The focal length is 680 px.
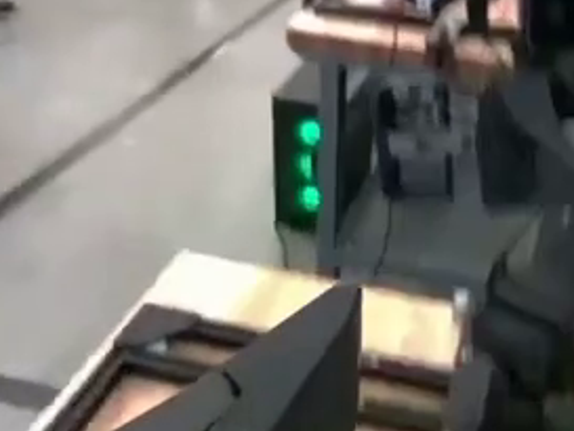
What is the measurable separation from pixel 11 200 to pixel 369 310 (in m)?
1.983

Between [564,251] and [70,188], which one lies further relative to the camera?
[70,188]

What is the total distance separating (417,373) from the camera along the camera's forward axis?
0.637 metres

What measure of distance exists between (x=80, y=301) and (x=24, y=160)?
892mm

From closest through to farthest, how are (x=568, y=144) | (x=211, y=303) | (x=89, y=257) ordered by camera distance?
(x=568, y=144) < (x=211, y=303) < (x=89, y=257)

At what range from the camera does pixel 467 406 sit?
22.71 inches

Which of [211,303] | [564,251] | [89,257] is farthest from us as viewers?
[89,257]

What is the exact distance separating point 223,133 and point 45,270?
0.972 m

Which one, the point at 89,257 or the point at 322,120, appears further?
the point at 89,257

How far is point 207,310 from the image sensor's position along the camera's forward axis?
0.751 metres

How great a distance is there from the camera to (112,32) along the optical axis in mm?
3804

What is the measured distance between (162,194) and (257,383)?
2447 millimetres

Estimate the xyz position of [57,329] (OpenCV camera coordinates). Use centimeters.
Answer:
(-58.2, 29.6, 194.2)

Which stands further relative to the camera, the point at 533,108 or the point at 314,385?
the point at 533,108

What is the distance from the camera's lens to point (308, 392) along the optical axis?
77mm

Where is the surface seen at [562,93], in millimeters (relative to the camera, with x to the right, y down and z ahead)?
(122, -55, 286)

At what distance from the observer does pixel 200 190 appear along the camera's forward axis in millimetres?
2513

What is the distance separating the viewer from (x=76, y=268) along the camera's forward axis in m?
2.155

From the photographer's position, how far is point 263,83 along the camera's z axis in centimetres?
327.1

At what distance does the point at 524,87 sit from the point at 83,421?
504 millimetres

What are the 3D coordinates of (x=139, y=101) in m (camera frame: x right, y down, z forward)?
(-0.615, -0.493, 3.125)

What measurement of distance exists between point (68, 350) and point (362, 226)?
809 mm

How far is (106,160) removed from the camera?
8.835ft
